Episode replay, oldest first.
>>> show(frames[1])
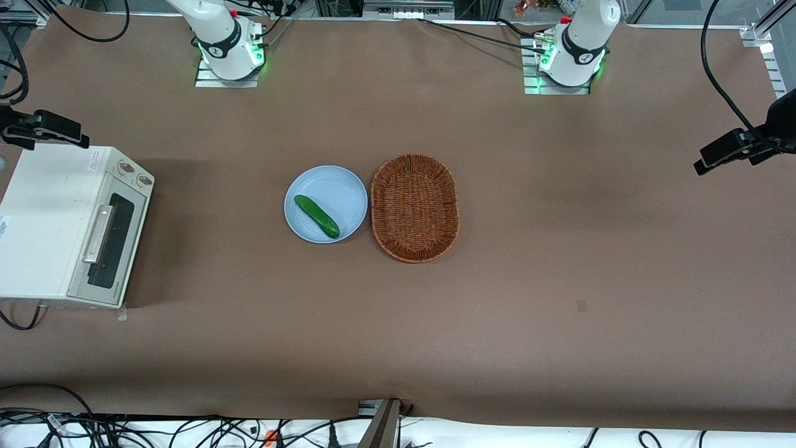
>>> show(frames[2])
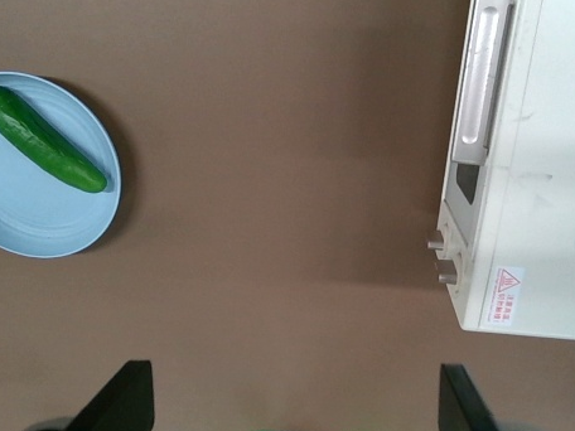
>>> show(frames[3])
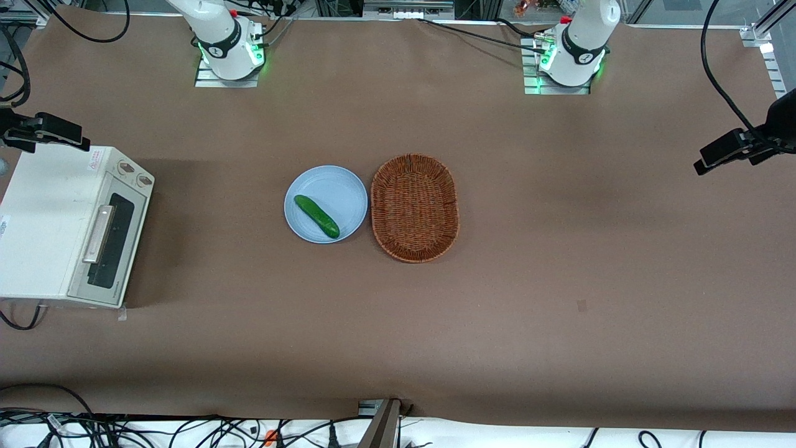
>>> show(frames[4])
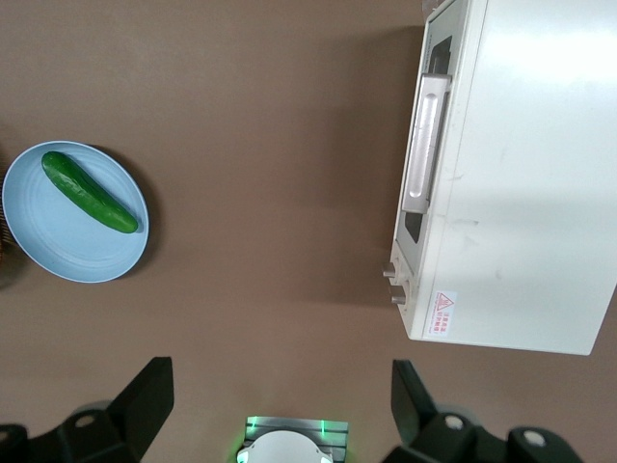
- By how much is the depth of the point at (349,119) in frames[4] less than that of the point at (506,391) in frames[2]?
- 12.0 cm.
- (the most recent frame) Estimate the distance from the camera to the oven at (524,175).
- 34.9 cm.
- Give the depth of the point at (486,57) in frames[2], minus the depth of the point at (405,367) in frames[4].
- 21.0 cm.
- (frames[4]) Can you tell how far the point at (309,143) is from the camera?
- 54.9 cm.
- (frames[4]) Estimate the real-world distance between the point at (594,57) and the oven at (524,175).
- 10.9 cm.
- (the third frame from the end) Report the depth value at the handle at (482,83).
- 34.3 cm.
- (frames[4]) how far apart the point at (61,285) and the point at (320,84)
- 54.5 cm.
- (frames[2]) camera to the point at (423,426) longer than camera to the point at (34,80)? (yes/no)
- Yes.
